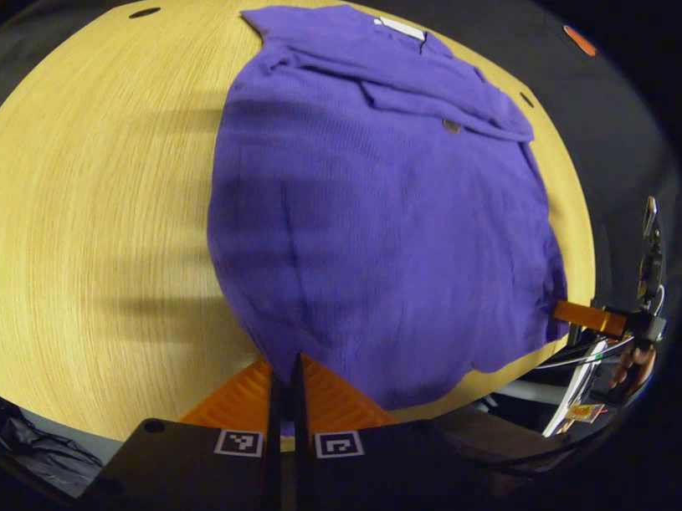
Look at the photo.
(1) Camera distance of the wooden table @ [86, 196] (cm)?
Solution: Around 12.7 cm.
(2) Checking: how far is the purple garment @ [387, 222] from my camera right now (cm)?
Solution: Around 20.5 cm.
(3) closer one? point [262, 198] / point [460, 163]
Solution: Point [262, 198].
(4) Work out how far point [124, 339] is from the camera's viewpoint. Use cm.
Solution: Around 13.3 cm.
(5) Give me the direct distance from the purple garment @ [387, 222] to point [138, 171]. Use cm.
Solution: Around 19.6 cm.
